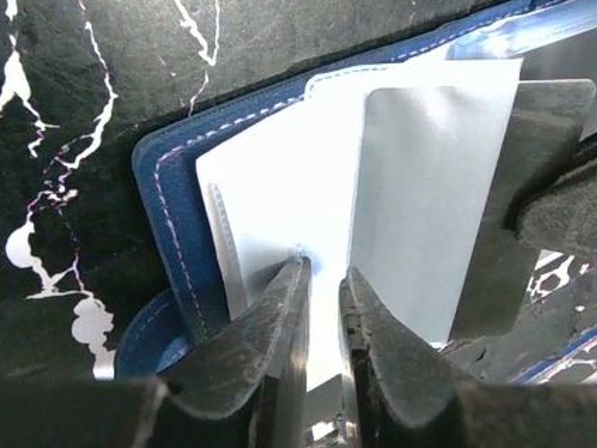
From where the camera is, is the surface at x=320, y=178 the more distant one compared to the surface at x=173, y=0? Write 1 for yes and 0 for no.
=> 1
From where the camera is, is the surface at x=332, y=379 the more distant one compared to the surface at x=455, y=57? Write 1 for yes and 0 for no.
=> 1
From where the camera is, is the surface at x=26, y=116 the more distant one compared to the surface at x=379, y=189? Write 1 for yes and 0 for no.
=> 0
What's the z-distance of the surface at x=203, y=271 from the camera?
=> Maybe 13.0 cm.
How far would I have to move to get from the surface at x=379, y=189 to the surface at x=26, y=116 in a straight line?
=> I get 7.8 cm.
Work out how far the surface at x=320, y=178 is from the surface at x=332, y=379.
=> Straight line: 9.3 cm.
